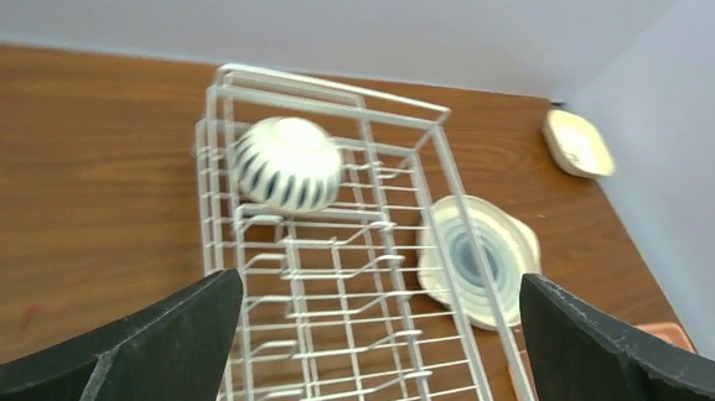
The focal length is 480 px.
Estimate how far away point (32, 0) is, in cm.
46.5
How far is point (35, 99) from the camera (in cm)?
46.8
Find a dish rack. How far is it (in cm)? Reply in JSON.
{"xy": [356, 390], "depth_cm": 47.0}
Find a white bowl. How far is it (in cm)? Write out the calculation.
Location: (285, 159)
Opposite edges: (231, 165), (341, 165)
Apparent span = 341 - 231 = 110 px
Real span: about 10.3 cm
Distance = focal length * real span / apparent span = 480 * 10.3 / 110 = 44.9 cm
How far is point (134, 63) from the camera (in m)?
0.546
